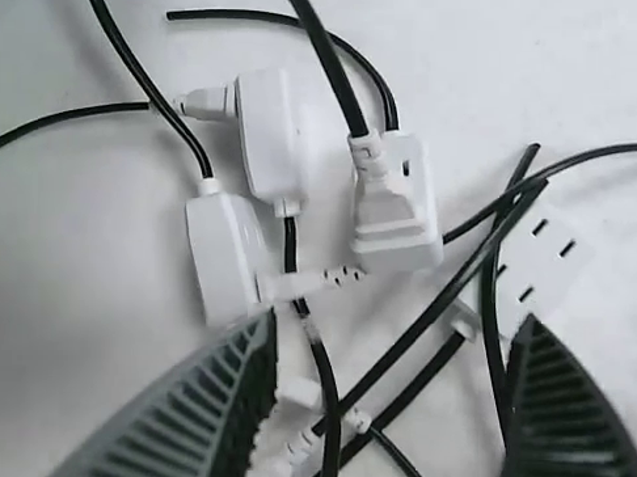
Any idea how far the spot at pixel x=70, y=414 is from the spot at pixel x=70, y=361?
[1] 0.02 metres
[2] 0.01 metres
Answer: [1] 0.02 metres
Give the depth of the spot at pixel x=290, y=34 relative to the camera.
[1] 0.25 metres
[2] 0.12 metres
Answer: [1] 0.25 metres
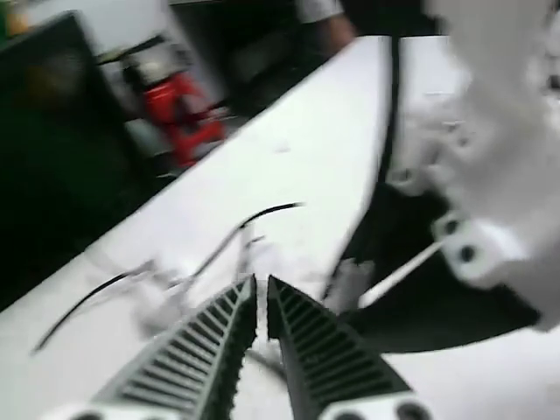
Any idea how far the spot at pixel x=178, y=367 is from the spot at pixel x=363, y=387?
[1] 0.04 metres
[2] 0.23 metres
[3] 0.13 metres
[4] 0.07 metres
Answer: [1] 0.04 metres
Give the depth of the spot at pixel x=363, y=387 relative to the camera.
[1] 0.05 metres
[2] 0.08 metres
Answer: [2] 0.08 metres
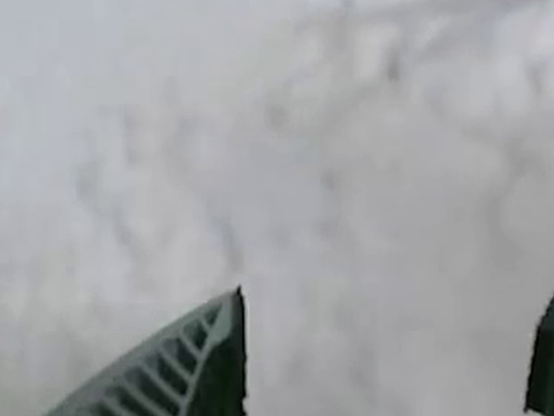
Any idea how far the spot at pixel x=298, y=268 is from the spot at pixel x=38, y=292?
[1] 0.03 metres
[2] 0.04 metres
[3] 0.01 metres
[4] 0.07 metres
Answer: [4] 0.07 metres
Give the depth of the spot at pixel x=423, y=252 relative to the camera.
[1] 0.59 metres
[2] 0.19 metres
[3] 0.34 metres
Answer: [2] 0.19 metres
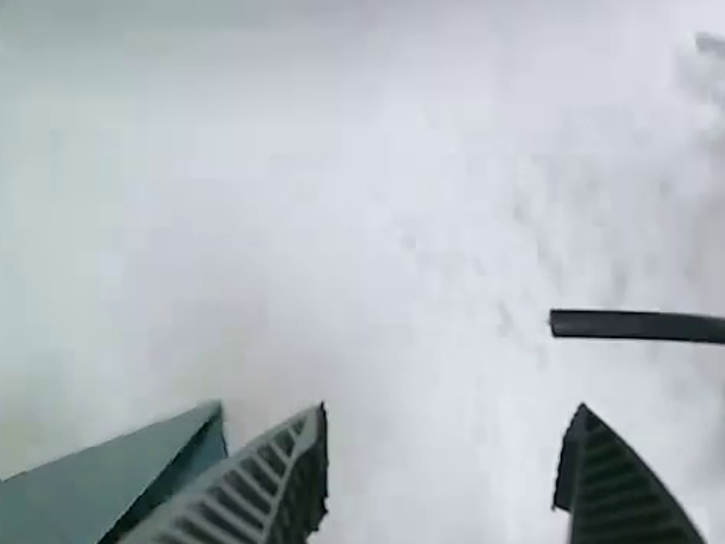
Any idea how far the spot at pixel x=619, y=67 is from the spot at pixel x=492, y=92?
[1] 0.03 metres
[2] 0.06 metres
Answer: [2] 0.06 metres
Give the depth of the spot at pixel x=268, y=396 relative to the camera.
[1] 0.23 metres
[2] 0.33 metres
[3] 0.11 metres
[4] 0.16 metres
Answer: [2] 0.33 metres
